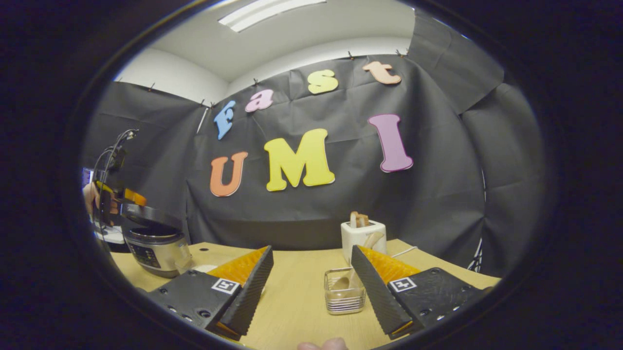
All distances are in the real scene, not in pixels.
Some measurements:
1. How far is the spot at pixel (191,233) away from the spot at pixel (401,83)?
approx. 196.0 centimetres
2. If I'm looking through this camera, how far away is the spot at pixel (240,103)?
approx. 105.2 centimetres
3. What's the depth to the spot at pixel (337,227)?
approx. 72.0 centimetres
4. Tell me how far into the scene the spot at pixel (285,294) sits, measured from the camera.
approx. 34.6 centimetres
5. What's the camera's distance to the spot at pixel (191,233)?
approx. 105.3 centimetres
